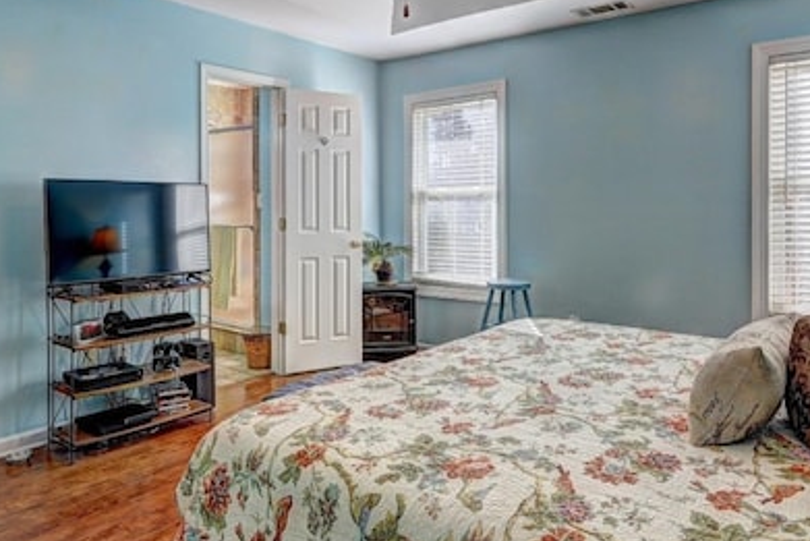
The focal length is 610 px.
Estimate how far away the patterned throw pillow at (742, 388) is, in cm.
141.1
